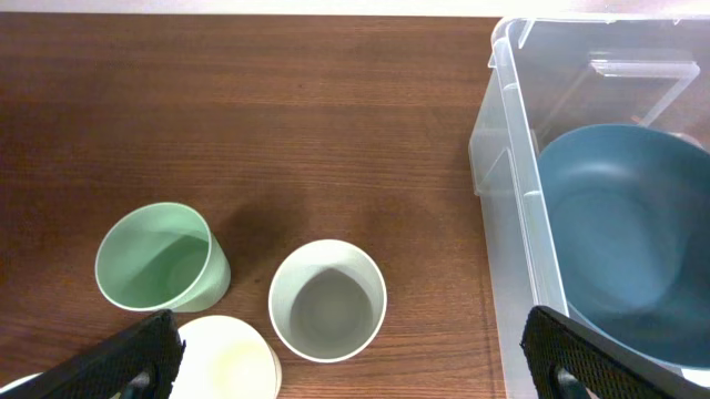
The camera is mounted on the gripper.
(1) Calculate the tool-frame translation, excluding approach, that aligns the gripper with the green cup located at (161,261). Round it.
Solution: left by 17 centimetres; down by 11 centimetres
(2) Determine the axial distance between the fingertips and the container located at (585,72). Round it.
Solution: 25 centimetres
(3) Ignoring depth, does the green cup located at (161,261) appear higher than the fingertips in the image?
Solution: yes
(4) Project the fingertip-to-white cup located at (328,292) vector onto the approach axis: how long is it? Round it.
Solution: 18 centimetres
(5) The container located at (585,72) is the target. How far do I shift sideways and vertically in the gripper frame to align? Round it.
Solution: right by 19 centimetres; up by 4 centimetres
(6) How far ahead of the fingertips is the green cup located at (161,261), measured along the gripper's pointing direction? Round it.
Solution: 18 centimetres
